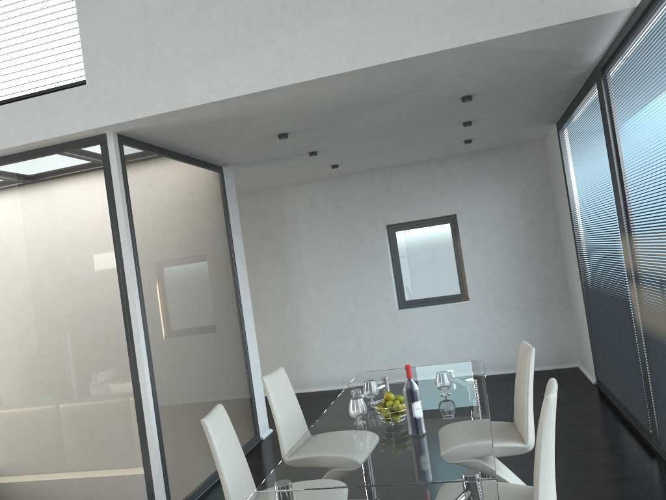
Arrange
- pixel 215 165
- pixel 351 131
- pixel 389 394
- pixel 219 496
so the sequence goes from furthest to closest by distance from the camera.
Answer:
pixel 215 165 > pixel 351 131 > pixel 219 496 > pixel 389 394

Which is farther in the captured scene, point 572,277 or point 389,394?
point 572,277

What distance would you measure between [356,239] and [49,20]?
429 cm

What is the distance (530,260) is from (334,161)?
2.64 meters

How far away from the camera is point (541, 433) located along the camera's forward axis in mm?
2207

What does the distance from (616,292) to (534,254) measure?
2.42 m

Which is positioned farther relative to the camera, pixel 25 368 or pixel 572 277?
pixel 572 277

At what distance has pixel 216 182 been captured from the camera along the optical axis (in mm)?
5508

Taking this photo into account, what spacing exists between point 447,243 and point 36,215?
15.8 feet

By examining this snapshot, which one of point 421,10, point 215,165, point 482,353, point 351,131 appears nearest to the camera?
point 421,10

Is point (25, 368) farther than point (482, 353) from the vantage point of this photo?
No

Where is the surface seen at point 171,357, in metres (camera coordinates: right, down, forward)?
(-1.20, 0.80, 4.27)

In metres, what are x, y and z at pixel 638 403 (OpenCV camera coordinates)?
(2.26, 1.14, 4.27)

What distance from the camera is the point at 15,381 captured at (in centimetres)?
415

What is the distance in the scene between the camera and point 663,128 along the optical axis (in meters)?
3.01

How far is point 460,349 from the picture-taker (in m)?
7.08

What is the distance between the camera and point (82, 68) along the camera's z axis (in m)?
4.02

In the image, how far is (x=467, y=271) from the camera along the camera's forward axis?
7055mm

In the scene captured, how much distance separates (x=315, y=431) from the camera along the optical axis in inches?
118

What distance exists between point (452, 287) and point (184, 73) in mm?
4684

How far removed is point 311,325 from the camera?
7.52 m

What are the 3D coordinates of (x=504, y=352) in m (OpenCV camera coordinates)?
(2.07, 1.24, 6.96)

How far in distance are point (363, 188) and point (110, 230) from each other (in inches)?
155
